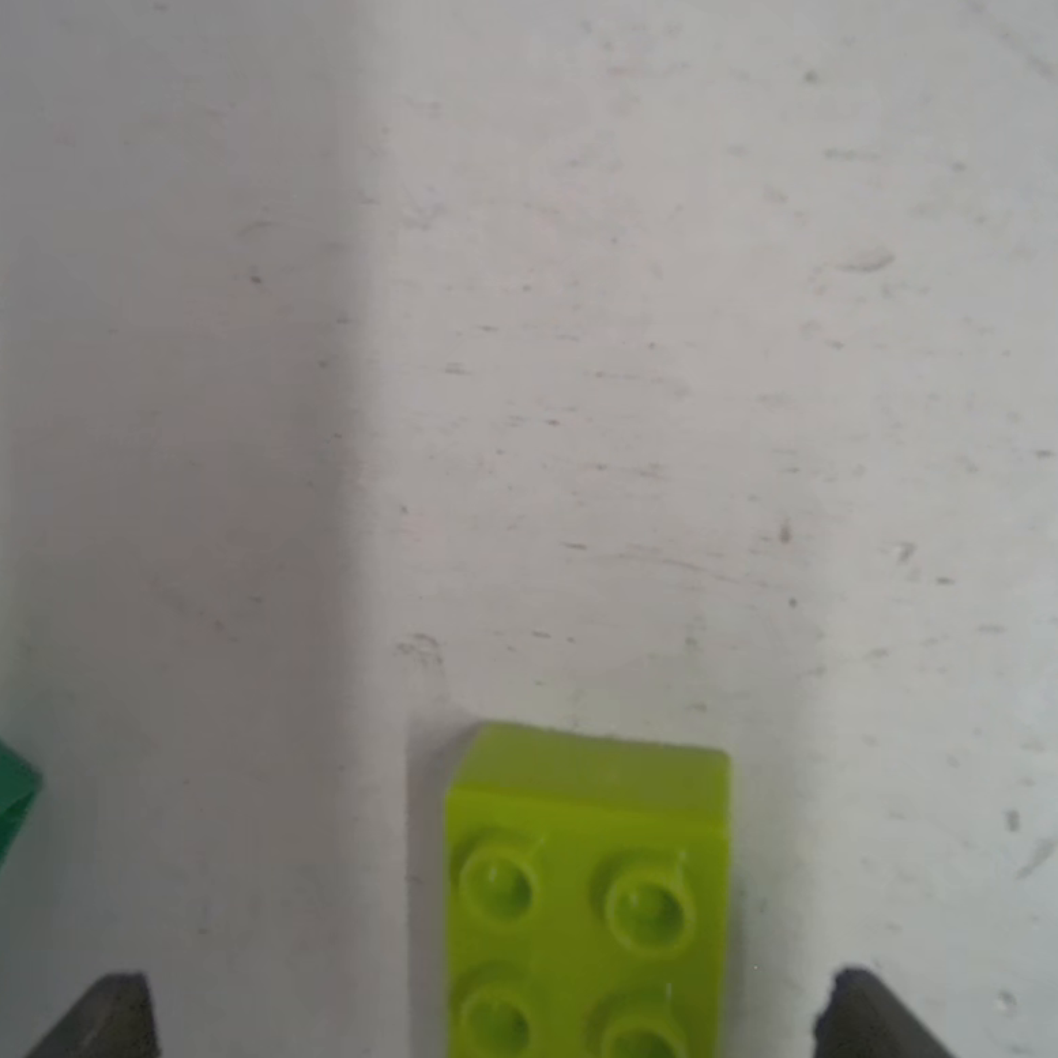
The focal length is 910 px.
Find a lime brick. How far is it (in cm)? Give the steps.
Pixel: (590, 828)
Edge pixels: (448, 979), (722, 979)
Apparent size = 722 - 448 = 274 px
Real size ≈ 3.0 cm
Distance = focal length * real size / apparent size = 910 * 3.0 / 274 = 10.0 cm
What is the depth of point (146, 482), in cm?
12.5
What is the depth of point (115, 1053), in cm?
8.2
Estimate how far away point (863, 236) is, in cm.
9.6
